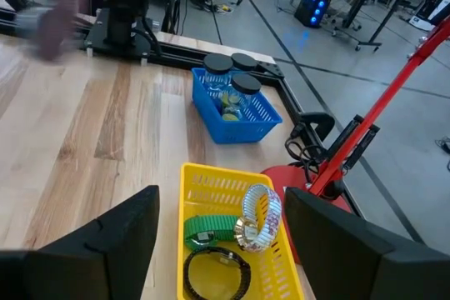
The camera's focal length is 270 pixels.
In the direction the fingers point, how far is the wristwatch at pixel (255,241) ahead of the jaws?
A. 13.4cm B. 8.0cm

A.

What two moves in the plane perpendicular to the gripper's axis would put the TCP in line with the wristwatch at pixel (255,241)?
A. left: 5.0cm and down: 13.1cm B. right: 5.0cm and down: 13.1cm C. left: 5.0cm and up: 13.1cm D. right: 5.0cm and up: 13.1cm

B.

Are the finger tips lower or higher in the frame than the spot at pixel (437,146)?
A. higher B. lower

B.

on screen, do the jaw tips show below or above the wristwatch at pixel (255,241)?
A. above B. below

A.

